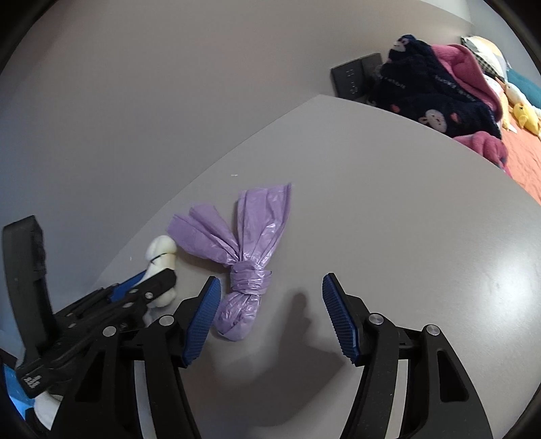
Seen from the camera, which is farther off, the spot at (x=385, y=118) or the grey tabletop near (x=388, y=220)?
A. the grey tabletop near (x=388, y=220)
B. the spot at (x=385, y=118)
B
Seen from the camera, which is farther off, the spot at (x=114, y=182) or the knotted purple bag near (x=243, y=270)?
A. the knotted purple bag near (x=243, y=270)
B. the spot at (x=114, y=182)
B
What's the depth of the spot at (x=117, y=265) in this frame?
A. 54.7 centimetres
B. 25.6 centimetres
B
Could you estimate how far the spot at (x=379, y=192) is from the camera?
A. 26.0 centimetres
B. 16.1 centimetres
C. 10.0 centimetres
B
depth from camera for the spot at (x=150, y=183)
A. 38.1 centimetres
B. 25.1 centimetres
B
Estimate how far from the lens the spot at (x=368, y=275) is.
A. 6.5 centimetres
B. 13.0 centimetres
B
